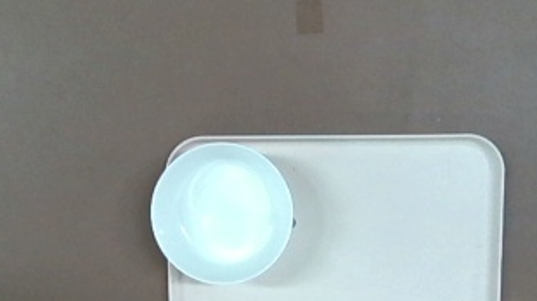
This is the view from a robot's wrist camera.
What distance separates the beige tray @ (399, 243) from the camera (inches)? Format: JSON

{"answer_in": 24.4}

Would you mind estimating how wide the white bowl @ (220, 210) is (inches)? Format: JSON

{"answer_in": 4.7}

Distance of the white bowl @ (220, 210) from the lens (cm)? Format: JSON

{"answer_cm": 59.5}

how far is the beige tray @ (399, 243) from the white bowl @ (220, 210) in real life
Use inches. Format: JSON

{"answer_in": 6.6}

